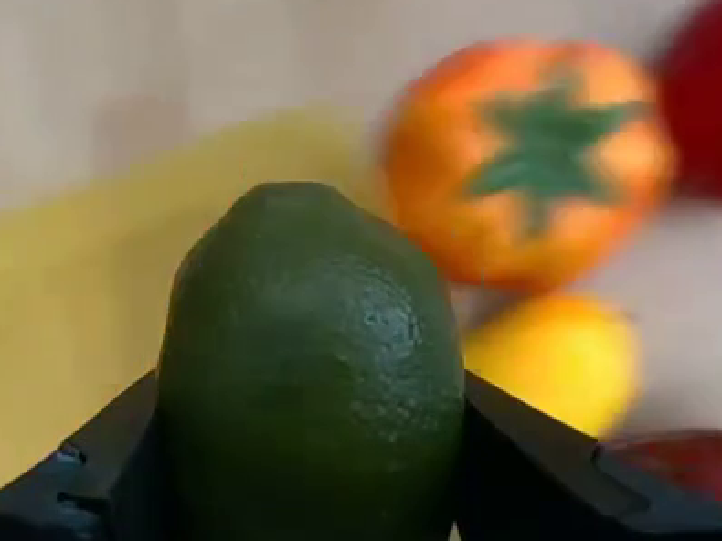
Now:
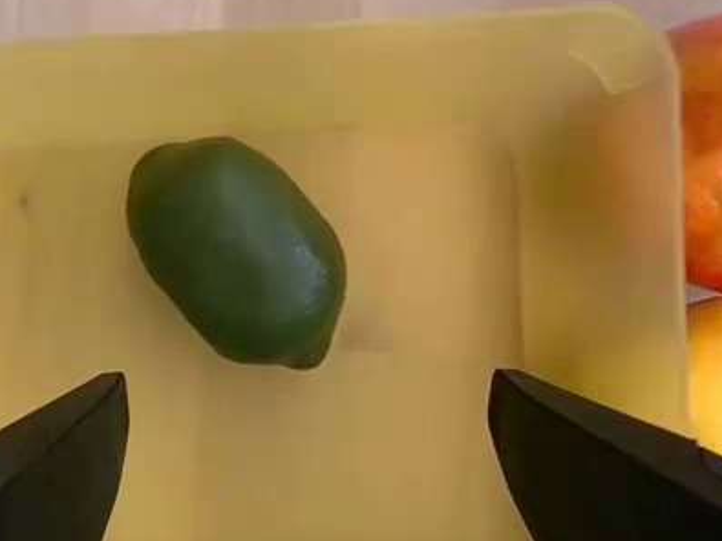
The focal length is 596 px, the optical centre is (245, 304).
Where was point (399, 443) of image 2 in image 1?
hidden
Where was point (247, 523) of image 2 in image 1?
out of view
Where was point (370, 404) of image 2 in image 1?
hidden
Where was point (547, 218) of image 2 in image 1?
hidden
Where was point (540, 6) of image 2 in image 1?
[339, 71]
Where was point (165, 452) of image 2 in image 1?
hidden
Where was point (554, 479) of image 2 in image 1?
on the gripper
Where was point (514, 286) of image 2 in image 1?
hidden
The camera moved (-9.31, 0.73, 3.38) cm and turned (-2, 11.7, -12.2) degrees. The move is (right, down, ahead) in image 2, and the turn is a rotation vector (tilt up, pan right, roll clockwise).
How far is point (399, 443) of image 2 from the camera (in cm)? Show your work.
In image 1: hidden, so can't triangulate
Depth: about 20.7 cm
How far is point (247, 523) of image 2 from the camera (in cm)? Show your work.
In image 1: out of view, so can't triangulate
Depth: about 20.8 cm
